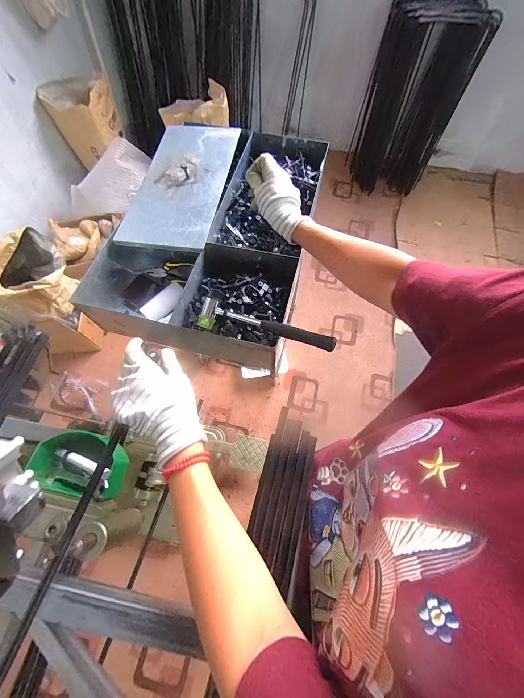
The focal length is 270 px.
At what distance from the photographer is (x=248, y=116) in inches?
78.99

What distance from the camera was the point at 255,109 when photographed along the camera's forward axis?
6.571ft

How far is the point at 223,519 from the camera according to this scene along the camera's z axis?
26.4 cm

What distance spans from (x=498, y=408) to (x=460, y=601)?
0.380ft

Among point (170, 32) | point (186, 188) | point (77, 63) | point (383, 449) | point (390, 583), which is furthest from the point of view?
point (170, 32)

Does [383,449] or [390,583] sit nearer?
[390,583]

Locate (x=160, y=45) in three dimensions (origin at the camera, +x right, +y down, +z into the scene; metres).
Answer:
(-0.631, -1.884, 1.656)

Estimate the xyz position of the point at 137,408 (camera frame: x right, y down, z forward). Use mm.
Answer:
(-136, 65, 292)

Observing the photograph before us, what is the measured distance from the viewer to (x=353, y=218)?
6.479 feet

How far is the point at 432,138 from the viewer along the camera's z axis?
1.827 m

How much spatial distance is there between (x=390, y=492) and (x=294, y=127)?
9.393 ft

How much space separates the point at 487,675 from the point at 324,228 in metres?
0.437

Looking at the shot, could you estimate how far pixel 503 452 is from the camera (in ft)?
0.528

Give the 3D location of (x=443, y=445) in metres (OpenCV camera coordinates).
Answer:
(0.134, 0.072, 0.197)

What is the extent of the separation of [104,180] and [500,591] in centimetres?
196.1

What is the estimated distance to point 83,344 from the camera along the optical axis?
1.337 metres

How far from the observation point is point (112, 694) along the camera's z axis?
36.2 centimetres

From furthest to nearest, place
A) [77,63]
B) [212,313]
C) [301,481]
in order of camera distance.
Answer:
[77,63] > [212,313] > [301,481]

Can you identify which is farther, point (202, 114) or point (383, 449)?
point (202, 114)

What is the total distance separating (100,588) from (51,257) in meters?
1.283

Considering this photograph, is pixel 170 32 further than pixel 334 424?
Yes

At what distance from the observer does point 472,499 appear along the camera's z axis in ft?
0.526
